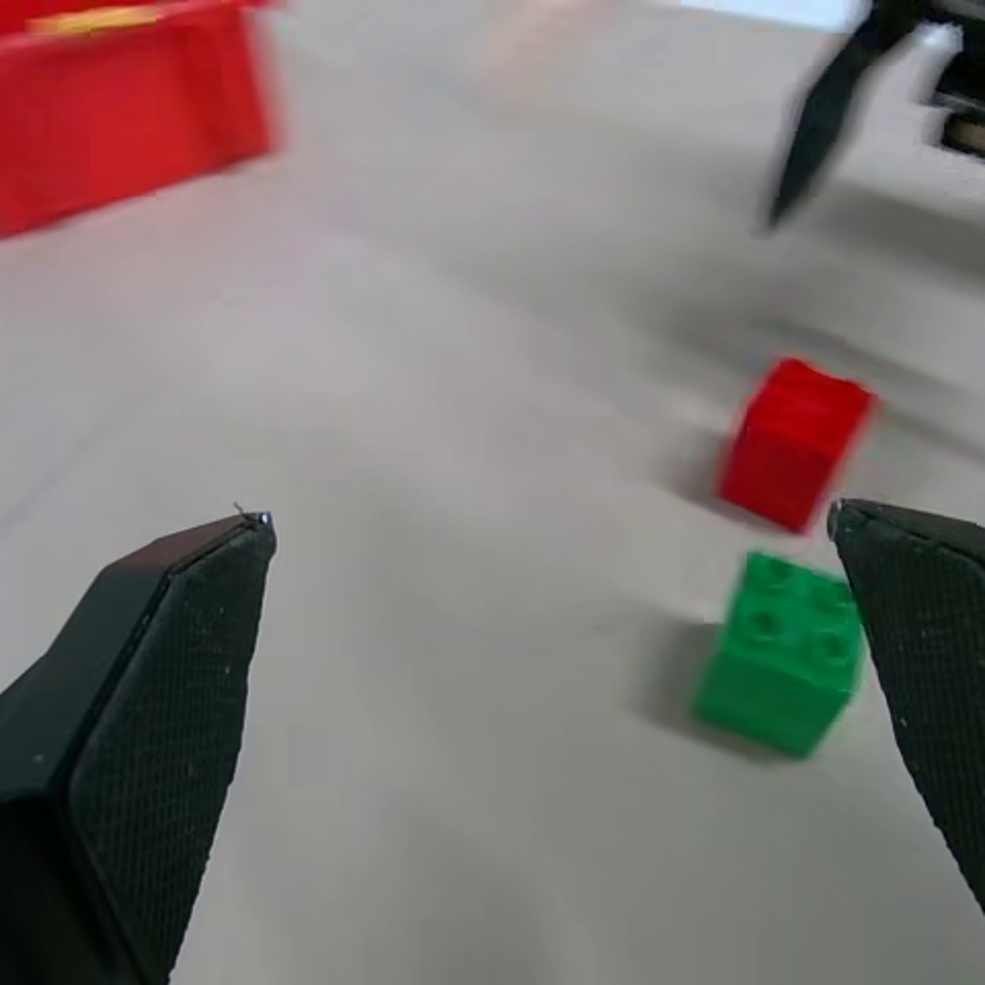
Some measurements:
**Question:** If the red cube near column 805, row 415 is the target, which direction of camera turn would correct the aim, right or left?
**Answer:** right

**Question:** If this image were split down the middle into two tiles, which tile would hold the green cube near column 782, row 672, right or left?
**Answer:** right

